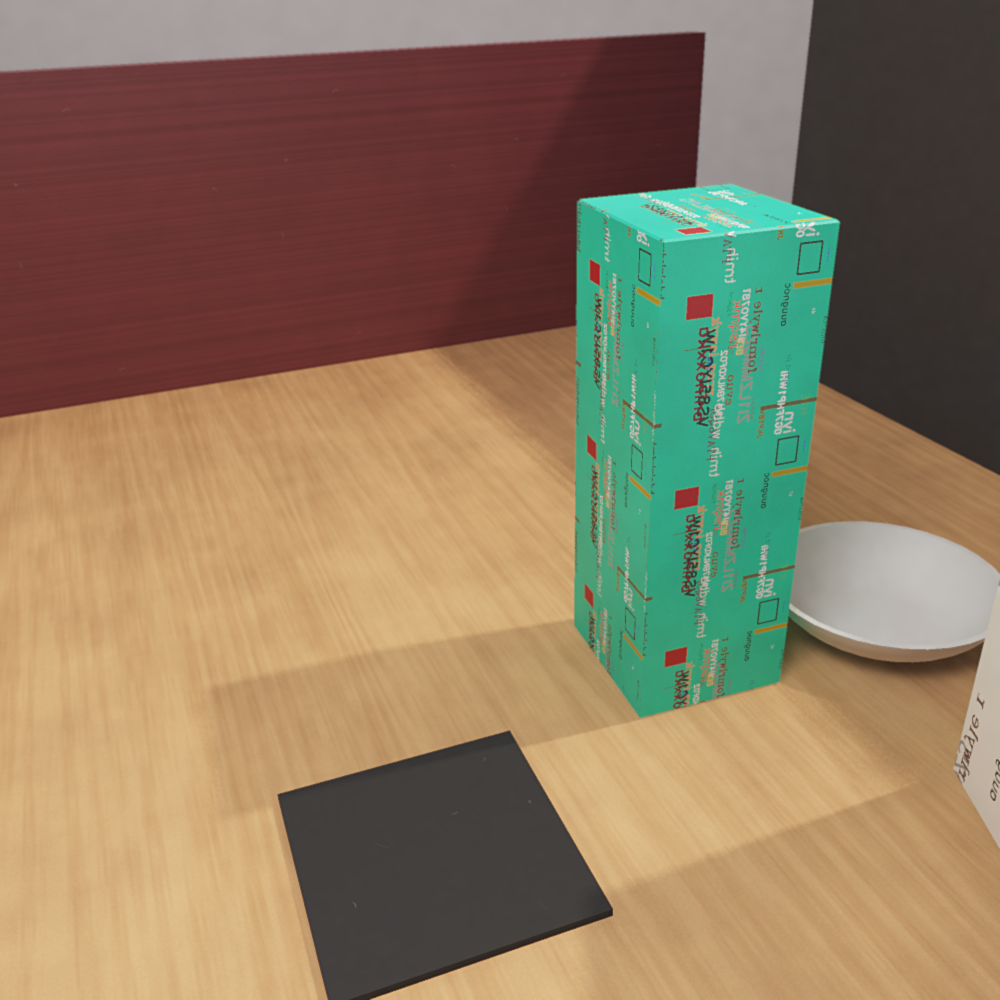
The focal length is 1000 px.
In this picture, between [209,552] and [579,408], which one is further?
[209,552]

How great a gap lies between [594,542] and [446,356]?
42.4cm

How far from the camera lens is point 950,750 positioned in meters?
0.407

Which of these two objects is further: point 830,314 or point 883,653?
point 830,314

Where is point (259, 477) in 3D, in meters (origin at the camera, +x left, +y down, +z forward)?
(0.154, -0.014, 0.644)

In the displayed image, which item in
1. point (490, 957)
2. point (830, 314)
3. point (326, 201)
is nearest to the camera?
point (490, 957)

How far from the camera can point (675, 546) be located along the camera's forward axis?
393 millimetres

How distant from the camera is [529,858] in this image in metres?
0.360

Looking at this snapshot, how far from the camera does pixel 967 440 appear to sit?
2.654 ft

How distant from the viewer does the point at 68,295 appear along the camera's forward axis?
28.55 inches

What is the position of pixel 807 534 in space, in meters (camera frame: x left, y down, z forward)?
(-0.158, 0.018, 0.515)

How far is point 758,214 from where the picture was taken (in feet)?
1.190

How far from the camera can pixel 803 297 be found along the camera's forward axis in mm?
361

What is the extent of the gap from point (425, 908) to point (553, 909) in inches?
1.71

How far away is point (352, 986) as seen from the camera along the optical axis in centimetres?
31.6

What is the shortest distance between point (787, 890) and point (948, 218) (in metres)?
0.613

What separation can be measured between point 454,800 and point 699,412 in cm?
17.4
